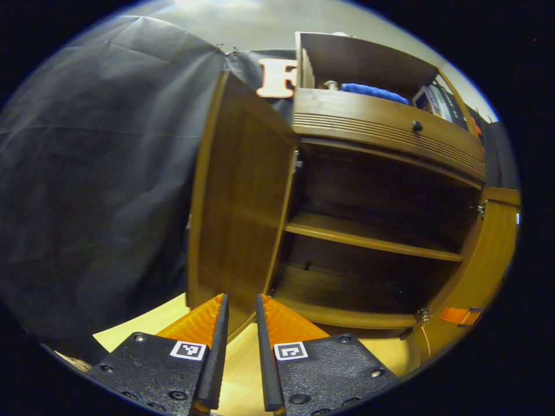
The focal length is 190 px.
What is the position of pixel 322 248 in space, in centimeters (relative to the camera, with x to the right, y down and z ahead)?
(19.9, 19.3, 76.3)

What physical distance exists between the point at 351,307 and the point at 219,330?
0.577m

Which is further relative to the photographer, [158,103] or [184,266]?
[184,266]

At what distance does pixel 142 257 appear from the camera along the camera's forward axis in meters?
0.494

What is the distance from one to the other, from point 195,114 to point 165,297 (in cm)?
88.3

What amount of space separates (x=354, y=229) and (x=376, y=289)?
15.30 inches

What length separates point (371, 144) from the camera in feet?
1.084

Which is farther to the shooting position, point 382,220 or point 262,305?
point 382,220

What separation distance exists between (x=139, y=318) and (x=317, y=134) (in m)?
0.702

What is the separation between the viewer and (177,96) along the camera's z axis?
47.8 cm

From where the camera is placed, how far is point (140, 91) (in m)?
0.347

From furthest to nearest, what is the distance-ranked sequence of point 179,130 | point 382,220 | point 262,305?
point 382,220, point 179,130, point 262,305

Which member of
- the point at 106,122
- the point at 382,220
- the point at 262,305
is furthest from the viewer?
the point at 382,220

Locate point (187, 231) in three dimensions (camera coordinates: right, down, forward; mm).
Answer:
(-362, 108, 676)

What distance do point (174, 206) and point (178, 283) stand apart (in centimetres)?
41.1

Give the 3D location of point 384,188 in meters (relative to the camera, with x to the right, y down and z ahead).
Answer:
(0.412, -0.085, 0.616)

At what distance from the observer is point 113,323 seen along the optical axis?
35.5cm

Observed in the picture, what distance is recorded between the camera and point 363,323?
40.3 centimetres

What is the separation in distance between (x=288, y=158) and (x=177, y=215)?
1.603 ft

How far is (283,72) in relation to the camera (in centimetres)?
69.1

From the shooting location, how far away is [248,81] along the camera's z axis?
740 millimetres

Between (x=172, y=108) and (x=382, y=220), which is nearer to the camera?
(x=172, y=108)

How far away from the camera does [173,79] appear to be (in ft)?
1.427
